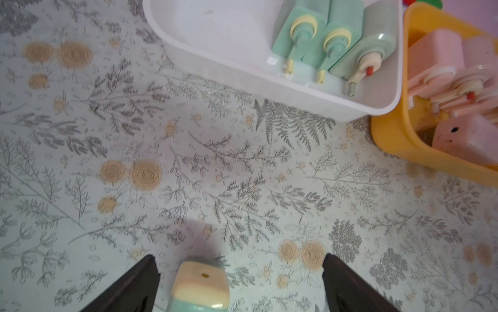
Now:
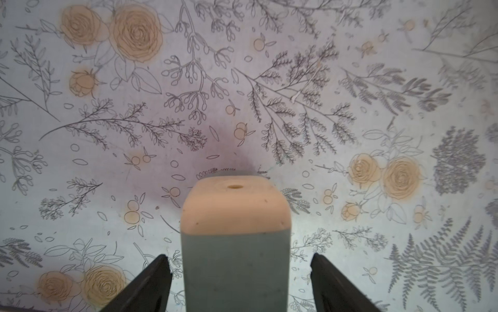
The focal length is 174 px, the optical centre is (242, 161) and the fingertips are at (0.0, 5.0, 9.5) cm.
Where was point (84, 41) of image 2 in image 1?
[113, 180]
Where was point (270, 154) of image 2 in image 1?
[227, 244]
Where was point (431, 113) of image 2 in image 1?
[323, 212]
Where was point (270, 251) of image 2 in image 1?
out of view
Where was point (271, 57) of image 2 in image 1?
[226, 184]
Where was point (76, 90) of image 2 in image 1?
[102, 209]
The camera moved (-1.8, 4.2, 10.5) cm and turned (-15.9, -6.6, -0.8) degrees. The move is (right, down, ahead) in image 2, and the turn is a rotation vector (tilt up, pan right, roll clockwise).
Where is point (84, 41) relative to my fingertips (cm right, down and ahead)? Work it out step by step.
Match in image 1: (113, 180)
Lens distortion: small, but non-square pixels can throw off triangulation
Depth ~ 13.4 cm
Right of the camera ~ -12.2 cm
Down from the camera ~ -8.6 cm
From the fingertips = (right, down, depth) - fingertips = (-12.2, -8.6, 13.4) - (0.0, 5.0, 9.5) = (-12.2, -13.6, 3.9) cm
Would the fingertips close on that exact spot? no
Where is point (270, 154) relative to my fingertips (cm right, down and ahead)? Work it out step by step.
Match in image 1: (227, 244)
Lens distortion: small, but non-square pixels can throw off triangulation
Depth ~ 15.3 cm
Right of the camera = (x - centre x) * depth / focal length = (270 - 242) * 15.3 / 174 = 2.5 cm
Down from the camera = (y - centre y) * depth / focal length = (154 - 161) * 15.3 / 174 = -0.6 cm
From the fingertips = (right, down, depth) - fingertips = (2.5, -0.6, 15.3) - (0.0, 5.0, 9.5) = (2.5, -5.6, 5.8) cm
Would the fingertips close on that exact spot? no
